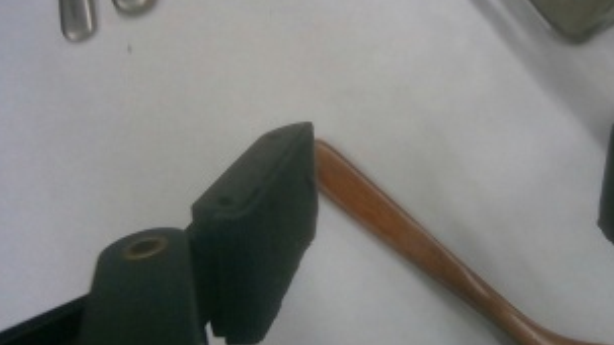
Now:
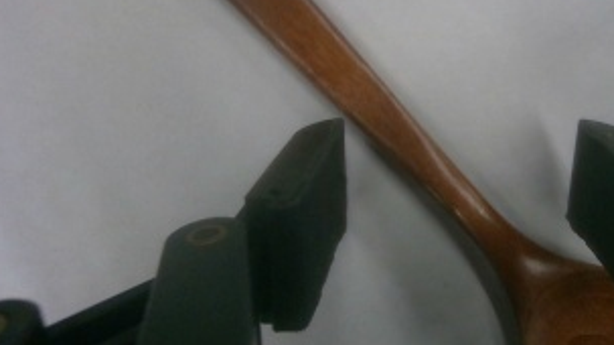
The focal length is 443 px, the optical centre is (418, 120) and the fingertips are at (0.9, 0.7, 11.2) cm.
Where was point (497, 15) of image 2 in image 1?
[496, 175]
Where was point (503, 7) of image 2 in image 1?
[499, 169]
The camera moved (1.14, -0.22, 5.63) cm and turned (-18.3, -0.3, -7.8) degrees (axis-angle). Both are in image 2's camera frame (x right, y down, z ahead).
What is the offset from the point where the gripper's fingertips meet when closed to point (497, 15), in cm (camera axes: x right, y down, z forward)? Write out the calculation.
Same point in image 1: (496, 175)
Lens distortion: small
Corrected for the turn = (496, 175) rotated by (18.3, 0.3, 7.8) degrees = (501, 43)
Shift in y = 43 − 15 = 28 px
Pixels from centre = 43 − 120 = -77 px
Depth = (focal length × move down − pixels from centre × move ahead) / shift = (443 × (-0.22) − (-77) × 5.63) / 28 = (-97.46 − (-433.51)) / 28 = 336.05 / 28 = 12.0 cm
Right of the camera = (x − centre x) × depth / focal length = (497 − 418) × 12.0 / 443 = 2.1 cm
Down from the camera = (y − centre y) × depth / focal length = (15 − 120) × 12.0 / 443 = -2.8 cm
Offset = (right, down, depth) − fingertips = (2.1, -2.8, 12.0) − (0.9, 0.7, 11.2) = (1.2, -3.5, 0.8) cm
Would closing now pinch that exact spot? no
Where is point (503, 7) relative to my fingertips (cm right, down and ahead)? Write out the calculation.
Same point in image 1: (499, 169)
Lens distortion: small
Corrected for the turn = (499, 169) rotated by (18.3, 0.3, 7.8) degrees = (505, 37)
Shift in y = 37 − 7 = 30 px
Pixels from centre = 37 − 120 = -83 px
Depth = (focal length × move down − pixels from centre × move ahead) / shift = (443 × (-0.22) − (-83) × 5.63) / 30 = (-97.46 − (-467.29)) / 30 = 369.83 / 30 = 12.3 cm
Right of the camera = (x − centre x) × depth / focal length = (503 − 418) × 12.3 / 443 = 2.4 cm
Down from the camera = (y − centre y) × depth / focal length = (7 − 120) × 12.3 / 443 = -3.1 cm
Offset = (right, down, depth) − fingertips = (2.4, -3.1, 12.3) − (0.9, 0.7, 11.2) = (1.5, -3.8, 1.1) cm
Would closing now pinch that exact spot? no
